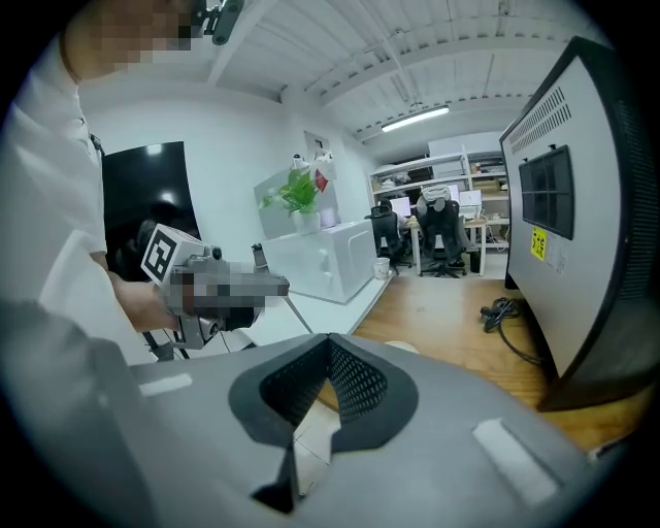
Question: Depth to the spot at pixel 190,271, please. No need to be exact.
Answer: 14 centimeters from the camera.

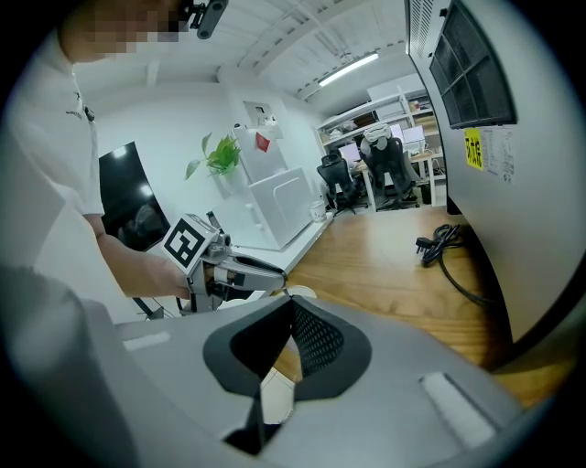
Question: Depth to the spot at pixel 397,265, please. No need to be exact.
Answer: 27 centimeters from the camera.

